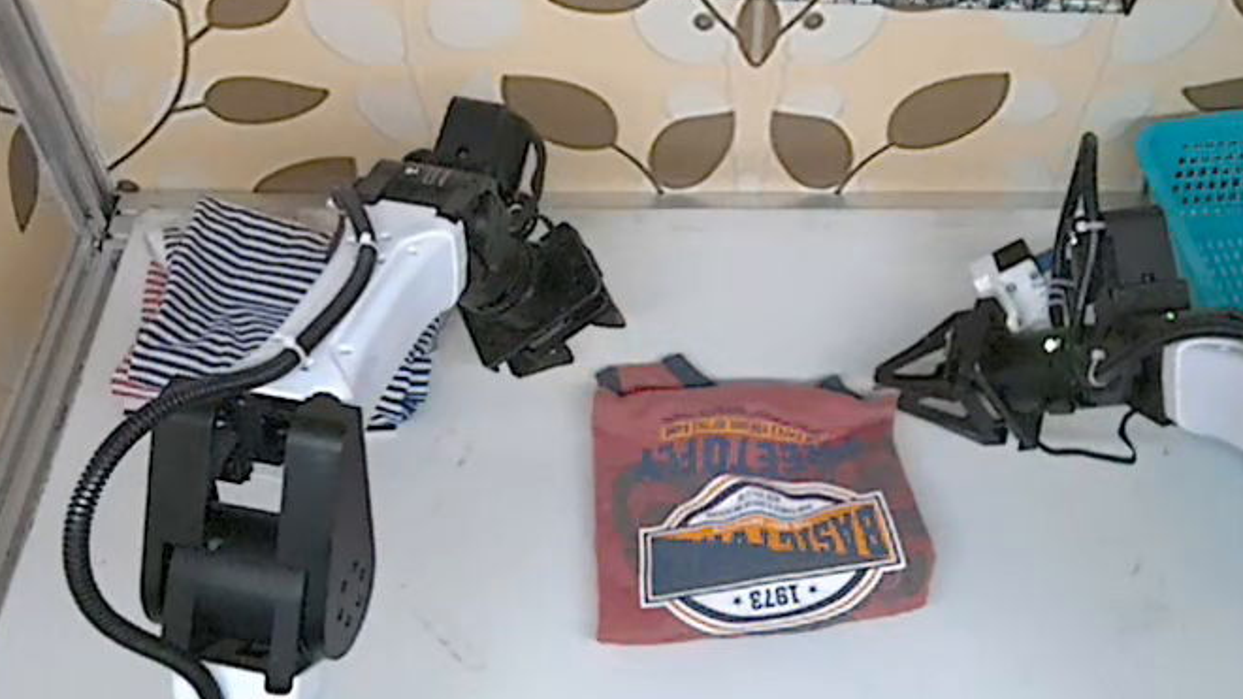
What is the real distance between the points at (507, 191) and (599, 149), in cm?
35.0
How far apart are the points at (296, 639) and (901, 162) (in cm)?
76.9
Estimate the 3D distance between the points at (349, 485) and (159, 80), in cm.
66.9
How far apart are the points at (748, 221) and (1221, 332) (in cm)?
54.6
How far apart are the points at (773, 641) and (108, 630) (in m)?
0.490
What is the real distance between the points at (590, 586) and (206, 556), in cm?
38.4
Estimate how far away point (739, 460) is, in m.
1.003
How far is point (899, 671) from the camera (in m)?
0.951
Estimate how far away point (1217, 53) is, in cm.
113.7
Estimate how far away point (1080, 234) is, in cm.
89.3
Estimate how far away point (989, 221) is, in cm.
121.7
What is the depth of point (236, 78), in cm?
116.4
